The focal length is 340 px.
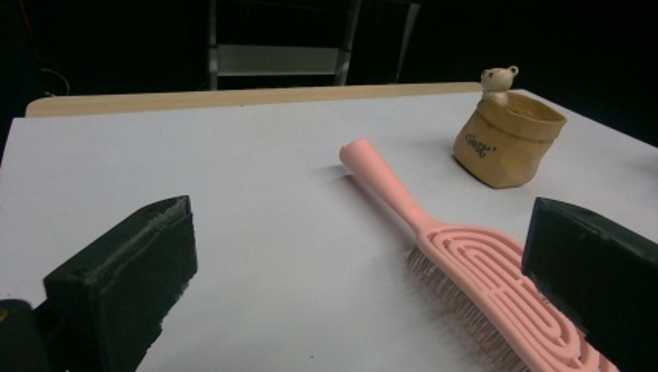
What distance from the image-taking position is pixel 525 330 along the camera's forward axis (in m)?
0.161

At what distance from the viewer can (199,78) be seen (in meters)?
1.483

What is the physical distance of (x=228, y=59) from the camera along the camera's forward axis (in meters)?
1.650

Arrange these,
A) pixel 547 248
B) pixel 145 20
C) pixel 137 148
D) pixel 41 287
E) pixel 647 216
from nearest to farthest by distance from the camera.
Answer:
pixel 547 248 → pixel 41 287 → pixel 137 148 → pixel 647 216 → pixel 145 20

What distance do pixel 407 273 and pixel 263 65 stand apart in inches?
68.04

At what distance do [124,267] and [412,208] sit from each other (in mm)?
208

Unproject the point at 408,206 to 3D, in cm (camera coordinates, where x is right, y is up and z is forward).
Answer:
(5.8, -1.5, 24.6)

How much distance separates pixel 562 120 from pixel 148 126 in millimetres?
390

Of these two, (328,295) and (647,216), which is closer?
(328,295)

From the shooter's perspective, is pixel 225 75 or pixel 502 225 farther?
pixel 225 75

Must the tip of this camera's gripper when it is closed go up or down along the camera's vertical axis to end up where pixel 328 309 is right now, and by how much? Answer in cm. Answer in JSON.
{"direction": "down", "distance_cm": 6.4}

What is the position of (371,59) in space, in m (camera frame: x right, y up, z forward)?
(0.260, 0.772, 2.053)

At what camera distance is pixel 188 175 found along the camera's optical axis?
0.269m

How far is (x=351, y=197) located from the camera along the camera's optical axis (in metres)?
0.286

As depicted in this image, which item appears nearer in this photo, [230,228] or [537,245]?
[537,245]

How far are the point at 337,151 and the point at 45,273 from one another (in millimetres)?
245

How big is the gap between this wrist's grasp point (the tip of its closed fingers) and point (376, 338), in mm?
107

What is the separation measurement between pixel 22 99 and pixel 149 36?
46.6 centimetres

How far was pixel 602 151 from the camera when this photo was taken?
483 millimetres

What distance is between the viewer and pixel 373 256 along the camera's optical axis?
23.6 cm

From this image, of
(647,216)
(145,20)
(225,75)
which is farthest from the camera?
(225,75)

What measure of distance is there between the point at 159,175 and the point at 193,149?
46mm

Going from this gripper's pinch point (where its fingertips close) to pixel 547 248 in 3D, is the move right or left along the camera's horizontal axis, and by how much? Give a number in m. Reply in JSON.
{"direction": "right", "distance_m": 0.043}

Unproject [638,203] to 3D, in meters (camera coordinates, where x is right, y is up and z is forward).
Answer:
(0.345, -0.020, 0.373)

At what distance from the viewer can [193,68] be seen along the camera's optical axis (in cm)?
140.1

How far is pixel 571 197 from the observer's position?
35.8 cm

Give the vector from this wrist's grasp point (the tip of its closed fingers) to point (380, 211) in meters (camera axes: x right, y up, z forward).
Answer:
(0.033, -0.014, 0.164)
